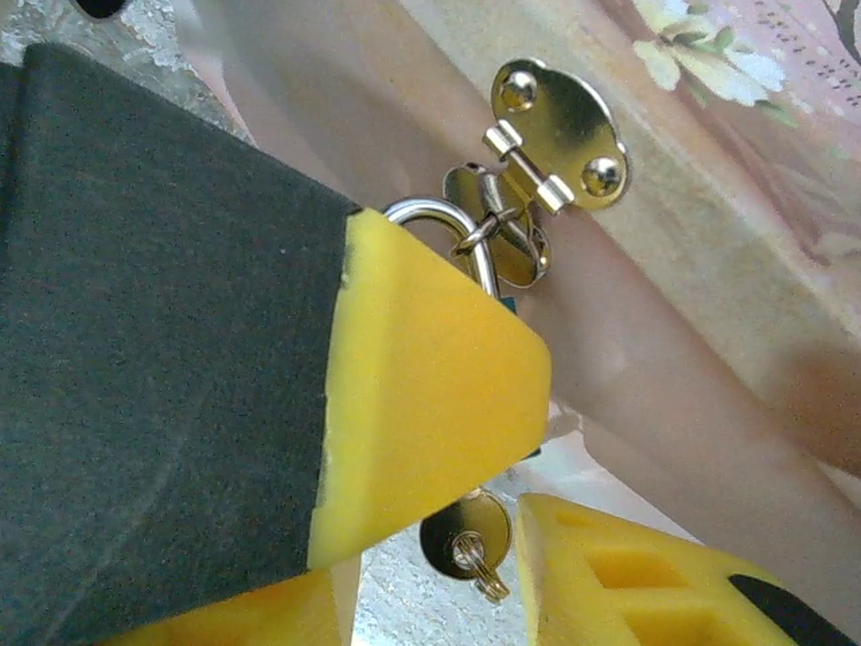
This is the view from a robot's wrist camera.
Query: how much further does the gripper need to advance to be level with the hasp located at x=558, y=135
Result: 1.3 cm
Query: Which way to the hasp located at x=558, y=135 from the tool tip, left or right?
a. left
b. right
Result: b
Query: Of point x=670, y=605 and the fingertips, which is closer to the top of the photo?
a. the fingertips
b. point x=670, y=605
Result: a
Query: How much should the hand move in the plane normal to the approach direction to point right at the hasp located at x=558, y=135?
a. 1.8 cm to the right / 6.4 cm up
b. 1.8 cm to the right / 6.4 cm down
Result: a
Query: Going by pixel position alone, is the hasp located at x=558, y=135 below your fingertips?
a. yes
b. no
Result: b
